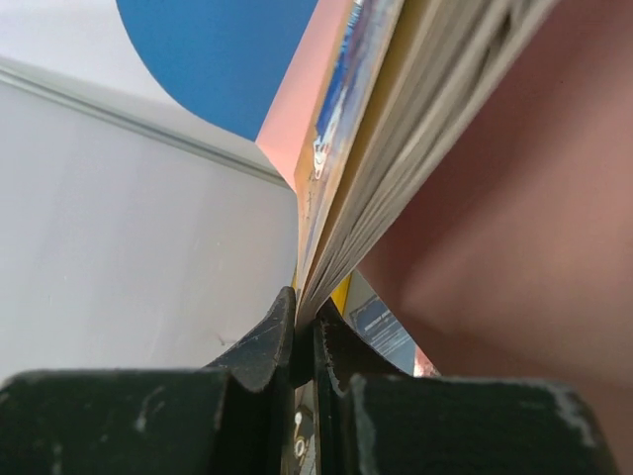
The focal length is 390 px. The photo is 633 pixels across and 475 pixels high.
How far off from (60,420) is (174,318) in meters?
1.01

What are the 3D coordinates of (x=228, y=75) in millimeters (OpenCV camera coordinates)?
(-65, -122, 285)

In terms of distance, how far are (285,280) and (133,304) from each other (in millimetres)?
404

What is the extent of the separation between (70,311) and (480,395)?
100.1 centimetres

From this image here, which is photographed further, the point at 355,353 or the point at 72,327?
the point at 72,327

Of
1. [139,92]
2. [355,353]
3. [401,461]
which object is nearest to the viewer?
[401,461]

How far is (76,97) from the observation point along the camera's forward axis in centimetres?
83.1

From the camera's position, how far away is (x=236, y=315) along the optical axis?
1052mm

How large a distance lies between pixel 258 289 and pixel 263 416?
105.0 cm

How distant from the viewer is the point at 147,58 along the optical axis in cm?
26.3

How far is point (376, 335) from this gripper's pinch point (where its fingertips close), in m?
0.57

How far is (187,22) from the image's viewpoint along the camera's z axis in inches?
10.20

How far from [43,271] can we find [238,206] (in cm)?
46.5

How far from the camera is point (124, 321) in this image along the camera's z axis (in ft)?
2.98

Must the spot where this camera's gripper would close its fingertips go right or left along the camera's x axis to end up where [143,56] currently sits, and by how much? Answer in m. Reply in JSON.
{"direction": "left", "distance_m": 0.114}

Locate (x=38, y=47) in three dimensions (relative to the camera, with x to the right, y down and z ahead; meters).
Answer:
(-0.488, -0.338, 0.671)

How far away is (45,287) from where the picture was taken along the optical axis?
2.705 ft

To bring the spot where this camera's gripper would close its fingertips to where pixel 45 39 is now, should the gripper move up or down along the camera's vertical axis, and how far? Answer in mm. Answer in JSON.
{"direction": "up", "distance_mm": 357}

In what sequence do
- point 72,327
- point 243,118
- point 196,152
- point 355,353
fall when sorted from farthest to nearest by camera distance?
point 196,152 → point 72,327 → point 243,118 → point 355,353

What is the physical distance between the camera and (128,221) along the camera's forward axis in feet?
2.96

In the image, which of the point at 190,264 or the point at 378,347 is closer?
the point at 378,347

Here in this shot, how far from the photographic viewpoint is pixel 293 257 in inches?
44.50

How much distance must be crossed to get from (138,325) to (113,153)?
40.6 cm

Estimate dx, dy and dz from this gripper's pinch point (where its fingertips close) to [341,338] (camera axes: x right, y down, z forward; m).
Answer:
(0.010, 0.003, -0.056)

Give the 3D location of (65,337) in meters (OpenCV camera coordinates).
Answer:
(-0.555, 0.215, 0.849)

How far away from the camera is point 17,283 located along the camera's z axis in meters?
0.80

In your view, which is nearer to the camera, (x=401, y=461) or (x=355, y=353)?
(x=401, y=461)
